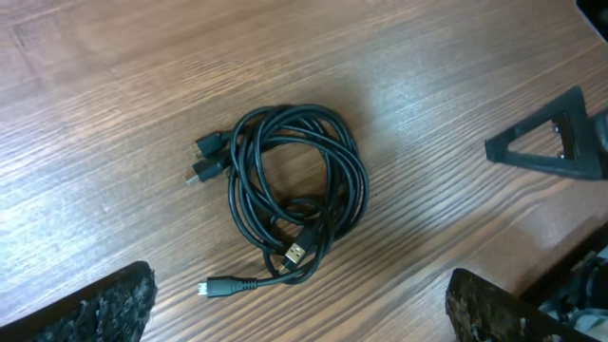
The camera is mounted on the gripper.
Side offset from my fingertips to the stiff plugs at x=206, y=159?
8.0 cm to the left
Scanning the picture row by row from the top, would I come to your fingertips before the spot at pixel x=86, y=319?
yes
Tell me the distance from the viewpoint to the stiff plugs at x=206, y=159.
25.3 cm
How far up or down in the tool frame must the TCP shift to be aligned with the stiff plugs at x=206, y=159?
3.0 cm down
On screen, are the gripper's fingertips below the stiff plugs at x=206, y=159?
yes
